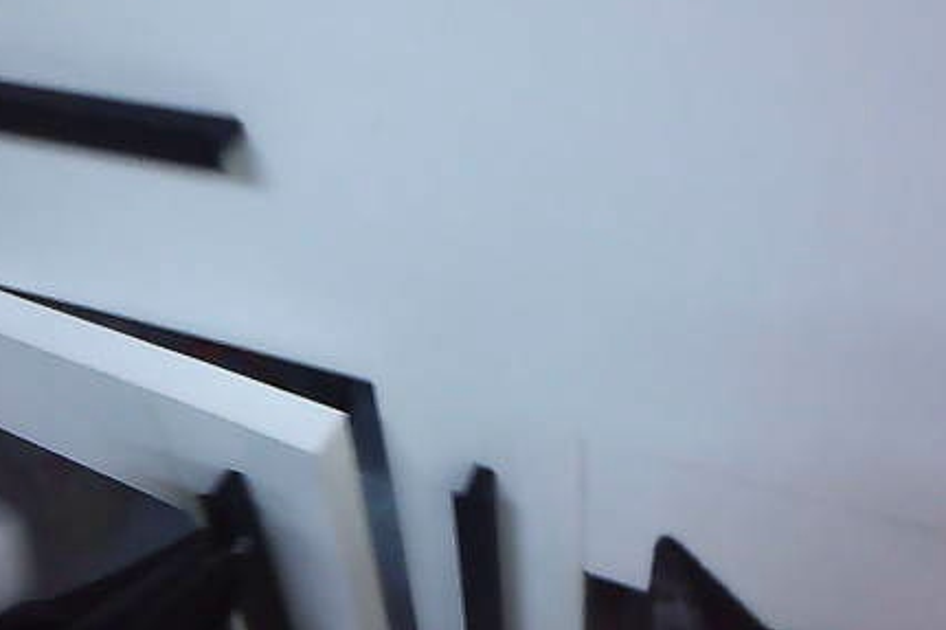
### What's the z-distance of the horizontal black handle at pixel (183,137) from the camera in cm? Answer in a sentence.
The camera depth at the horizontal black handle at pixel (183,137) is 27.1 centimetres.

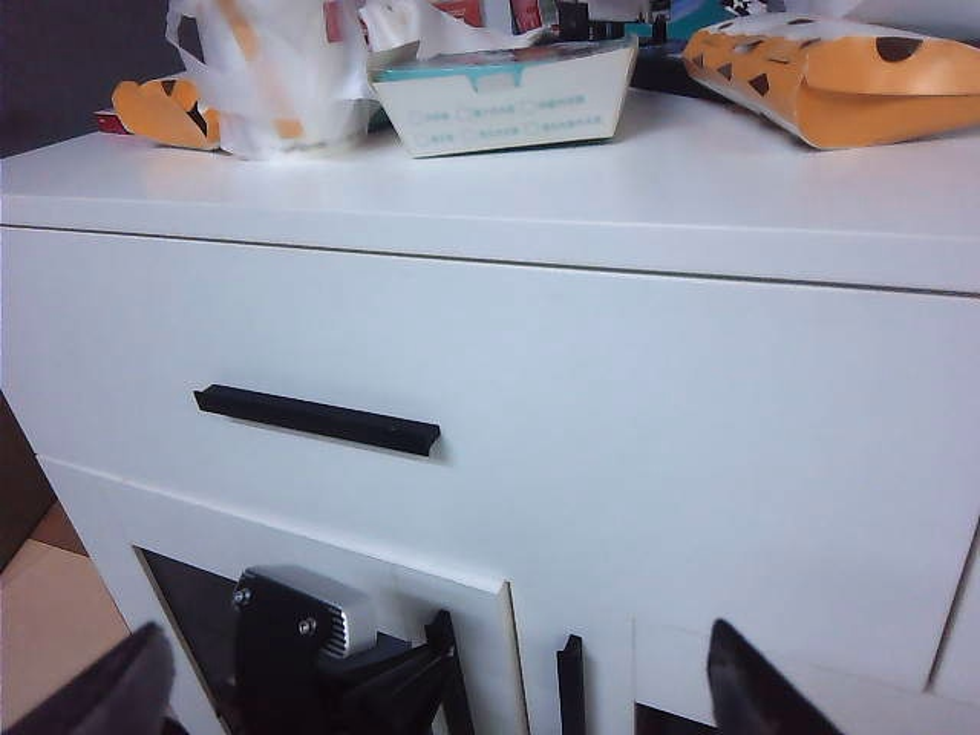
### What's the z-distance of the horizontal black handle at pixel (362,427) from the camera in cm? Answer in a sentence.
The camera depth at the horizontal black handle at pixel (362,427) is 34.5 centimetres.

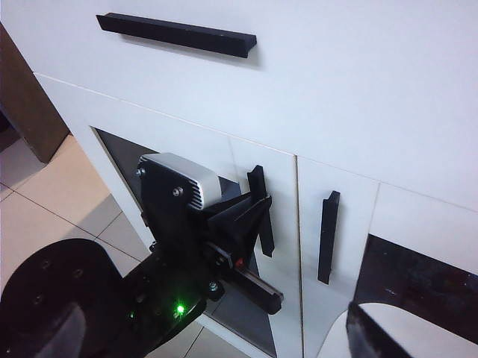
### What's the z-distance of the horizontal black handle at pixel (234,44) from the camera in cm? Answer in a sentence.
The camera depth at the horizontal black handle at pixel (234,44) is 22.3 centimetres.

